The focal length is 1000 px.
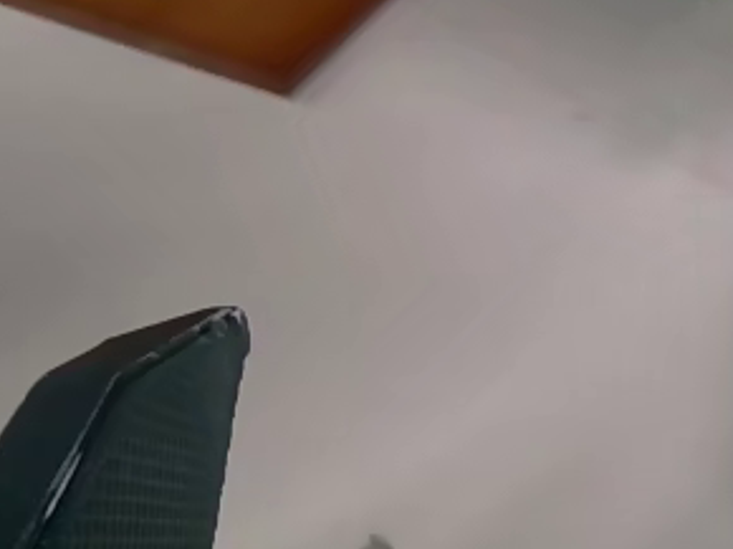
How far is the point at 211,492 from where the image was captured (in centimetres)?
9.6

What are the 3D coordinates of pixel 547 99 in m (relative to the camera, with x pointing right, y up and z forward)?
(0.074, 0.071, 0.399)

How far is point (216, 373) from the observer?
0.099 m

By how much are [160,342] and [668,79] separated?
0.380 metres

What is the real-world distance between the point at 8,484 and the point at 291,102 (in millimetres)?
315

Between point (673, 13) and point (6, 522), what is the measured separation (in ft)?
1.534

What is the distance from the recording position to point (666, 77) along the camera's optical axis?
1.400 ft

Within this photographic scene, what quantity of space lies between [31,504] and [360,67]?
34.8 centimetres

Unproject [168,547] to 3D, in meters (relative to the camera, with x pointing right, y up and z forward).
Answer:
(-0.016, -0.022, 0.084)

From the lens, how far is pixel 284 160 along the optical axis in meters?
0.349

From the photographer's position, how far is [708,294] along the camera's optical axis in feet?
1.048

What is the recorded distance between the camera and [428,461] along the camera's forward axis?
0.256 metres

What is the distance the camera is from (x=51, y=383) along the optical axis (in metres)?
0.082

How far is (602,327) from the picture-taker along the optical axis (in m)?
0.302

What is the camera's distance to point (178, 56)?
15.32 inches

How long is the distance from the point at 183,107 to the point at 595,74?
174mm

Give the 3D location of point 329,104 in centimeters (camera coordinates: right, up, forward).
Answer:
(-1.3, 6.4, 38.0)

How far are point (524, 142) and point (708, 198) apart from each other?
0.238 ft
